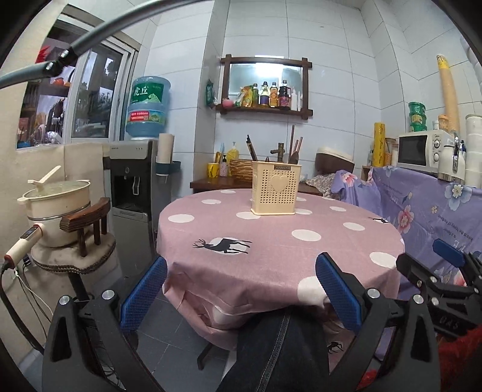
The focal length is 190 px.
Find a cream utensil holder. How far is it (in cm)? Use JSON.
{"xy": [275, 181], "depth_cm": 52.5}
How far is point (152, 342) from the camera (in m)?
0.64
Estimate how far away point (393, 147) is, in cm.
98.7
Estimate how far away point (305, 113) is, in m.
1.27
